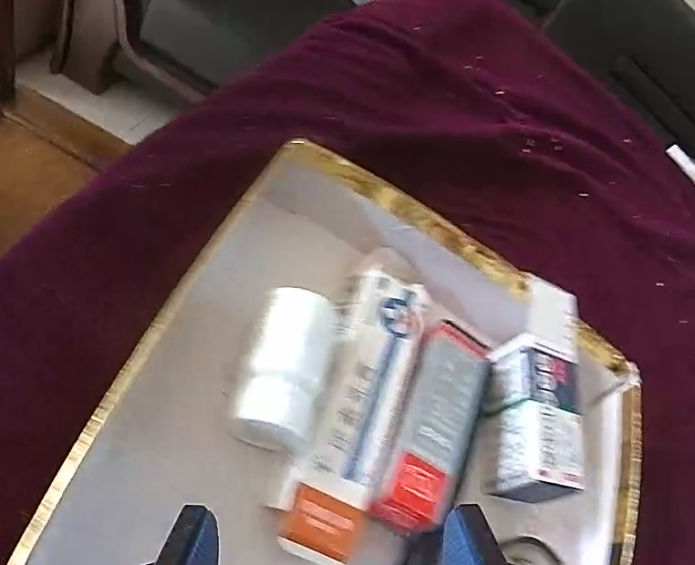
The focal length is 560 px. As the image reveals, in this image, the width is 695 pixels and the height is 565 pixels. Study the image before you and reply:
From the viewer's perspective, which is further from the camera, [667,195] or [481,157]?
[667,195]

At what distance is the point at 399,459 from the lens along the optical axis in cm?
20.1

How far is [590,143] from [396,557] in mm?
434

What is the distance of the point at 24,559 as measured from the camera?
11.7cm

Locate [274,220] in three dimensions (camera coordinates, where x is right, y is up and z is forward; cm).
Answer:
(-3.4, 3.0, 26.6)

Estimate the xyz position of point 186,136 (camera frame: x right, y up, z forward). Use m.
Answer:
(-0.079, 0.076, 0.267)

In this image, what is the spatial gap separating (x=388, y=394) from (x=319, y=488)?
5.1cm

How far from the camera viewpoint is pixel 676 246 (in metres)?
0.479

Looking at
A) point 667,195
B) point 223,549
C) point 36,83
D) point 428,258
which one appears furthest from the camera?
point 36,83

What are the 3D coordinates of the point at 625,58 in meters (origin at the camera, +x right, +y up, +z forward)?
(0.689, 0.589, 1.203)

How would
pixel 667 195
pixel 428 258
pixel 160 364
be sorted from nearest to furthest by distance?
1. pixel 160 364
2. pixel 428 258
3. pixel 667 195

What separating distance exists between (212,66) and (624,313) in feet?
3.041

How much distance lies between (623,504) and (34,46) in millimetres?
1459

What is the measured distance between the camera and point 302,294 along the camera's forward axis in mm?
216

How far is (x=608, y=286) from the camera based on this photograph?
38.3 centimetres

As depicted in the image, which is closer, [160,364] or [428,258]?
[160,364]

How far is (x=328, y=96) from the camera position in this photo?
33.2 cm

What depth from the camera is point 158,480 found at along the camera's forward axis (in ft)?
0.592

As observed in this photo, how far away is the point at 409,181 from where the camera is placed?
1.074ft

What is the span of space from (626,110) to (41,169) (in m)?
0.666

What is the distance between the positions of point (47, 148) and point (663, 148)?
717 millimetres

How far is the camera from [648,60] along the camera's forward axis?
1.187 m
